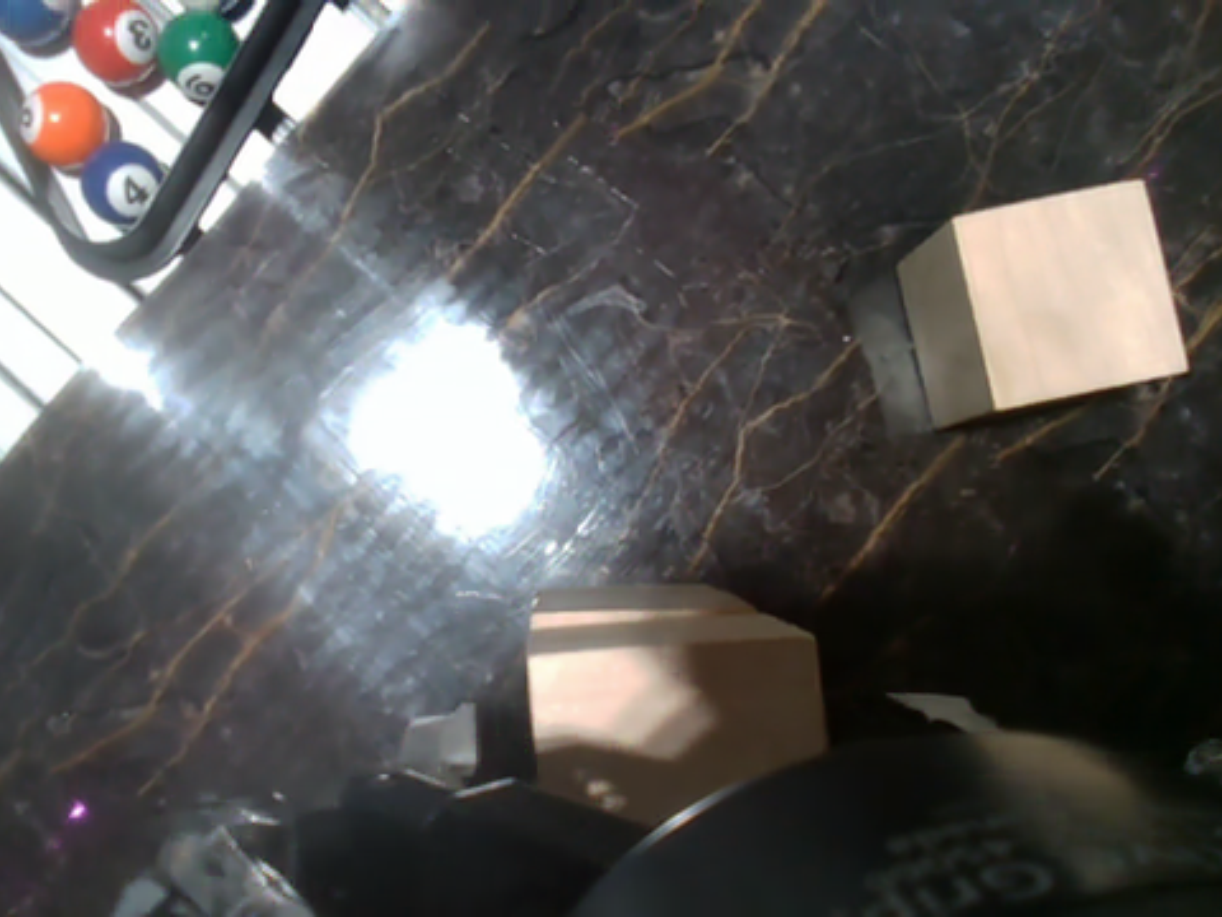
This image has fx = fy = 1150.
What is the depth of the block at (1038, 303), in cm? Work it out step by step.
Real size: about 5.0 cm
Opposite edges: (1017, 205), (1060, 399)
Apparent size = sqrt((1060 - 1017)^2 + (399 - 205)^2) = 199 px
Depth = focal length * real size / apparent size = 1150 * 5.0 / 199 = 28.9 cm
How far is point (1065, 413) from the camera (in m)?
0.337
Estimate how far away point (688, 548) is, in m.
0.343
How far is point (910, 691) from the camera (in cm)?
33.7
